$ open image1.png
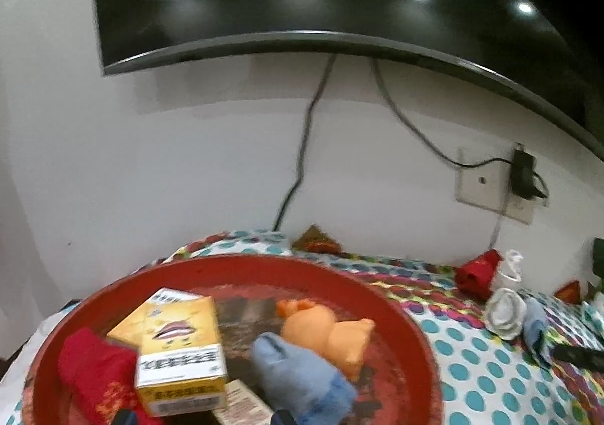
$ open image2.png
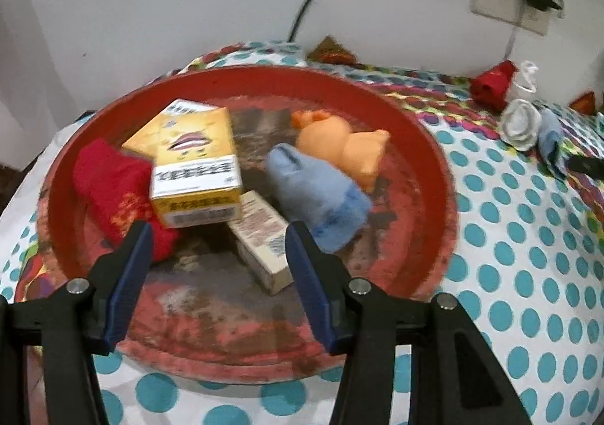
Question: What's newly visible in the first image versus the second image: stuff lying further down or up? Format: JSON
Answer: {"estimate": "up"}

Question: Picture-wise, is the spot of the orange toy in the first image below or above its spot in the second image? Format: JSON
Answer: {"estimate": "below"}

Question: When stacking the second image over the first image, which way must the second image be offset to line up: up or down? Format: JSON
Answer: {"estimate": "down"}

